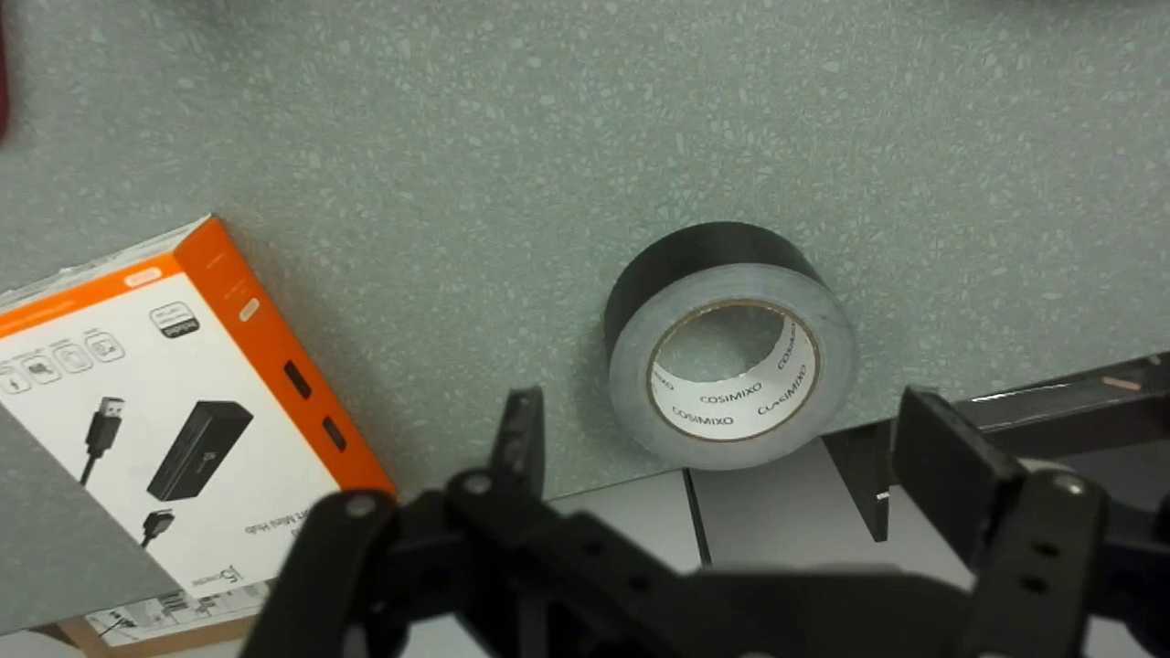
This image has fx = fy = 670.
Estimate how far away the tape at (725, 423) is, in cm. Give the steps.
True size ≈ 12.6 cm
Edge pixels: (719, 222), (741, 467)
Size in pixels = sqrt((741 - 719)^2 + (467 - 222)^2) = 246 px
Distance = focal length * true size / size in pixels = 670 * 12.6 / 246 = 34.3 cm
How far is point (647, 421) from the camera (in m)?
0.332
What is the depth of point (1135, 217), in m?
0.334
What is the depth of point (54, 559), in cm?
44.7
